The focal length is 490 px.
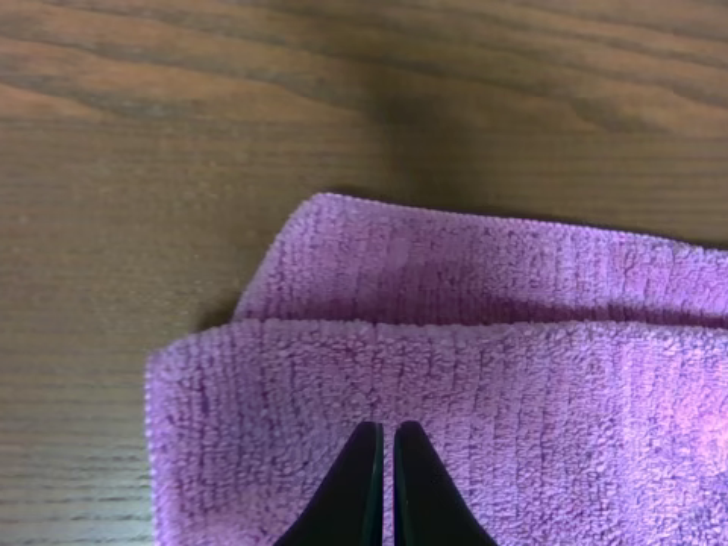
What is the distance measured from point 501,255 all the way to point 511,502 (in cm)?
7.7

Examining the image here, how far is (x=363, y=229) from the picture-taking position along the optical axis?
16.0cm

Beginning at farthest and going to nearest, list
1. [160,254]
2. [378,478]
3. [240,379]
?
[160,254] → [240,379] → [378,478]

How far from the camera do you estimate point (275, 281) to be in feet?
0.510

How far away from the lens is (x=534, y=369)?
150 millimetres

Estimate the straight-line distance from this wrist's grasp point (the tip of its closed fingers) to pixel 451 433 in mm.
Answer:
55

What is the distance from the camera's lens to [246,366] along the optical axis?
0.445 feet

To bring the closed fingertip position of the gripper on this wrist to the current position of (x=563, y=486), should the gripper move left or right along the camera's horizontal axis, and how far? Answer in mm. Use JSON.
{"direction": "right", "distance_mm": 58}

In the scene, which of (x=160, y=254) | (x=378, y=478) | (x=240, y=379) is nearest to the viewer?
(x=378, y=478)

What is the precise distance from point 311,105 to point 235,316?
7.5 cm

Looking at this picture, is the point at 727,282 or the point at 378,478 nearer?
the point at 378,478

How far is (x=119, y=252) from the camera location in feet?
0.508

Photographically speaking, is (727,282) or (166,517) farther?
(727,282)

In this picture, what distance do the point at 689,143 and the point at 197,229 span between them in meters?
0.183

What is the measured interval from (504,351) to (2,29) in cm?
19.0

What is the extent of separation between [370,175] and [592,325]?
0.290ft

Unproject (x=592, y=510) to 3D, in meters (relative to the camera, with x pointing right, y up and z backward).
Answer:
(0.070, -0.073, -0.147)

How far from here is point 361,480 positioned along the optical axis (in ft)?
0.228

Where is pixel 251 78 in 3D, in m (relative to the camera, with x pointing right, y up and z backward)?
(-0.038, 0.066, -0.169)

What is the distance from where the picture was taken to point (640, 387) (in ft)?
0.508

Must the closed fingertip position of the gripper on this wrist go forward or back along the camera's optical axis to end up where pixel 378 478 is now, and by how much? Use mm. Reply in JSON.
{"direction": "back", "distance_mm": 19}

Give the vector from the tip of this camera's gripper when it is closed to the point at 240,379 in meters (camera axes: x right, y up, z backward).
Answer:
(-0.037, 0.005, -0.039)

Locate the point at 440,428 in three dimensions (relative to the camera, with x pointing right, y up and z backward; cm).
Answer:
(2.3, -4.5, -14.3)

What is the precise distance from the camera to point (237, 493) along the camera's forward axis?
132 millimetres

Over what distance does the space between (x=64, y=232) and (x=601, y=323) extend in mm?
172

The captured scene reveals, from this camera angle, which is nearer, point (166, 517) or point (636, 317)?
point (166, 517)

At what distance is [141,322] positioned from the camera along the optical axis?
15.2 centimetres
